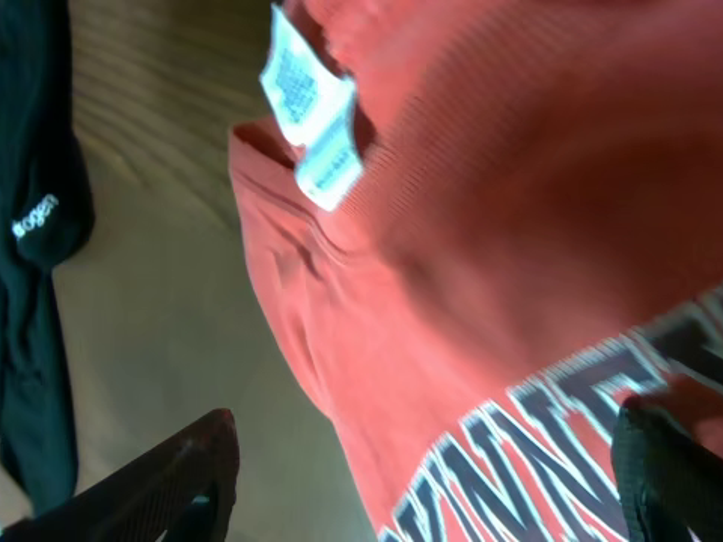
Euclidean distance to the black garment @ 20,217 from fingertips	330 millimetres
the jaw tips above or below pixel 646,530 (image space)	above
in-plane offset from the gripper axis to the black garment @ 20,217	251 millimetres to the left and 25 millimetres down
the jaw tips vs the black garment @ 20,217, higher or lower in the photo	lower
